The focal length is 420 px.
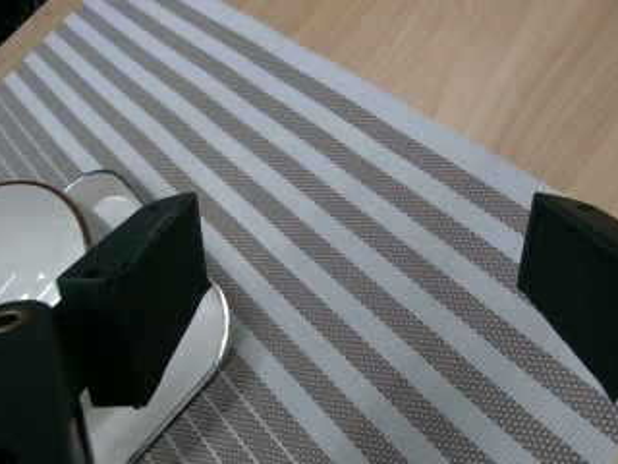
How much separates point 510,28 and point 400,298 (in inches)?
6.14

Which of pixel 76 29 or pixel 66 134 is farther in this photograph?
pixel 76 29

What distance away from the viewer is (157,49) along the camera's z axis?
0.305 metres

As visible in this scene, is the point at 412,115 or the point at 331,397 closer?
the point at 331,397

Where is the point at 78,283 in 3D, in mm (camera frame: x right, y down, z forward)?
(-36, 8, 68)

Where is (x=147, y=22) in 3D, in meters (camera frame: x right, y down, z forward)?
(-0.119, -0.156, 0.319)

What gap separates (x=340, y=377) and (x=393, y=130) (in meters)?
0.125

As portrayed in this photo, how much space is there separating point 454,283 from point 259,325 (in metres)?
0.094

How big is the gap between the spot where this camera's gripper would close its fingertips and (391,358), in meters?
0.096

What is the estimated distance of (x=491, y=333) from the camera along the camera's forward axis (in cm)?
16.8

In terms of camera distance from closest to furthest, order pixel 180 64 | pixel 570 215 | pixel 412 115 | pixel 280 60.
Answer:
pixel 570 215, pixel 412 115, pixel 280 60, pixel 180 64

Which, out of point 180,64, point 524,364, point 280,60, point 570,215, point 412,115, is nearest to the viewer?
point 570,215

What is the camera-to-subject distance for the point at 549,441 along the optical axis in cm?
14.9

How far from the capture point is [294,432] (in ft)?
0.597

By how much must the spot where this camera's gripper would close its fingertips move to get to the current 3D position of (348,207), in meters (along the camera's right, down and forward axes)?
(0.008, -0.008, 0.103)

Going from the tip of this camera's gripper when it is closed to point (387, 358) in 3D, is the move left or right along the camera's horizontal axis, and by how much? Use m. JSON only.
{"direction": "right", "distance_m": 0.022}

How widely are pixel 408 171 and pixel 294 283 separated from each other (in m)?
0.079

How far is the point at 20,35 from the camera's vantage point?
37.2 centimetres

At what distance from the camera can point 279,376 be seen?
0.633 ft

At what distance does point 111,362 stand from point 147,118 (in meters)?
0.242

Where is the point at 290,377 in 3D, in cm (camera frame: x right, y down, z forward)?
(-0.8, 6.6, 19.1)

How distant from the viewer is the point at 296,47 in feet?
0.855

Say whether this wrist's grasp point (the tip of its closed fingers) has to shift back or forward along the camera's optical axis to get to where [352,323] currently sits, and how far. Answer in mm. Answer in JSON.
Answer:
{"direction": "forward", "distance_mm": 82}

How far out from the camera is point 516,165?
18.8cm

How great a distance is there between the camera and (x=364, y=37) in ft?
0.807

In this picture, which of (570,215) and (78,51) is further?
(78,51)

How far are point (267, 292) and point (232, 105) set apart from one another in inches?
4.82
